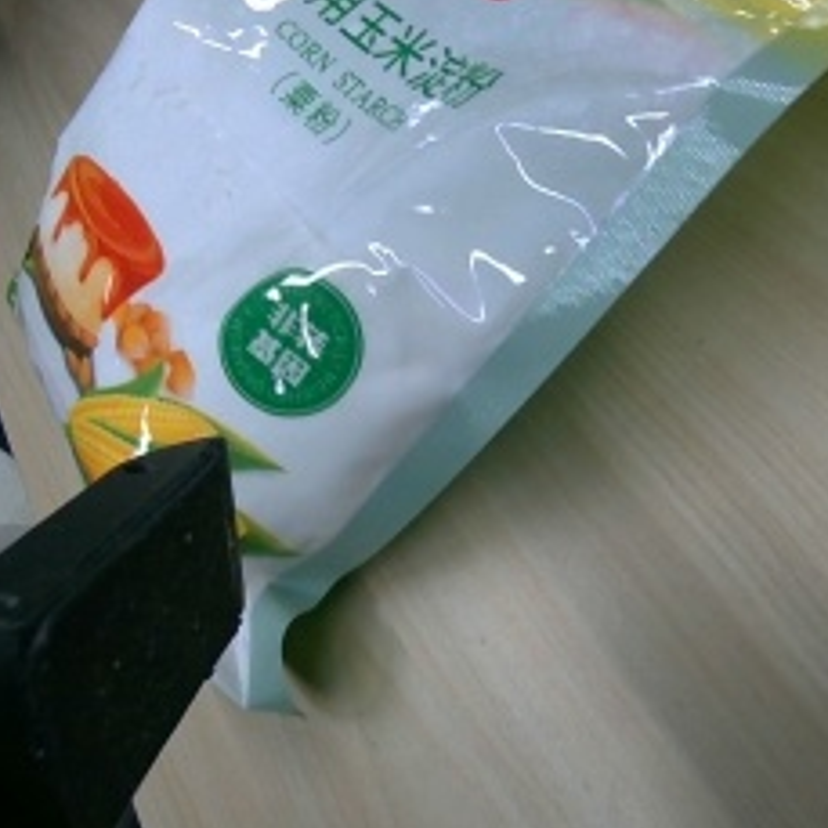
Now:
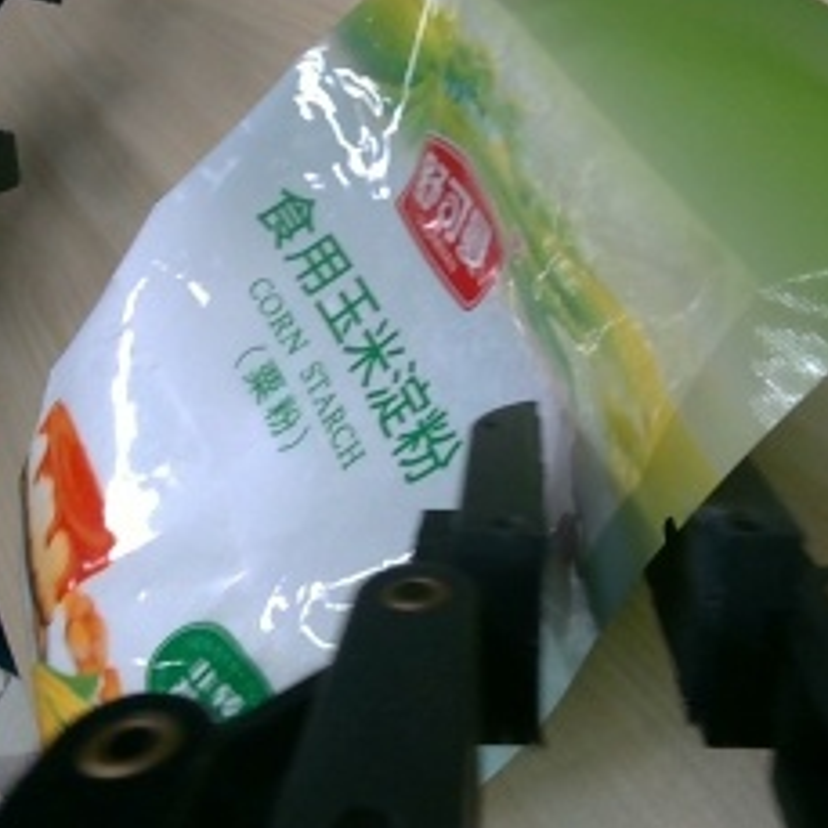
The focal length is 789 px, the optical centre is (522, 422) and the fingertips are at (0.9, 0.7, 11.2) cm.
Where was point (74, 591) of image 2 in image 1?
[124, 303]
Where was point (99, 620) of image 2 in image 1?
[158, 315]
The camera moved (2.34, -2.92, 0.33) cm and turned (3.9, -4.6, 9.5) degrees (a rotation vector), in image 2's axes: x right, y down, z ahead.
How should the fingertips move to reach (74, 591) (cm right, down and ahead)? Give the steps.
In image 1: (124, 303)
Lens distortion: small
Corrected for the turn = (124, 303) rotated by (-3.9, 4.6, -9.5) degrees = (193, 420)
Shift in y = 420 - 591 = -171 px
Pixels from centre = 420 - 422 = -2 px
Depth = (focal length · move down - pixels from centre · move ahead) / shift = (789 · (-2.92) - (-2) · 0.33) / (-171) = (-2303.88 - (-0.66)) / (-171) = -2303.22 / (-171) = 13.5 cm
Right of the camera = (x - centre x) · depth / focal length = (74 - 522) · 13.5 / 789 = -7.7 cm
Down from the camera = (y - centre y) · depth / focal length = (591 - 422) · 13.5 / 789 = 2.9 cm
From the fingertips = (right, down, depth) - fingertips = (-7.7, 2.9, 13.5) - (0.9, 0.7, 11.2) = (-8.6, 2.2, 2.3) cm
Would the fingertips close on that exact spot? no
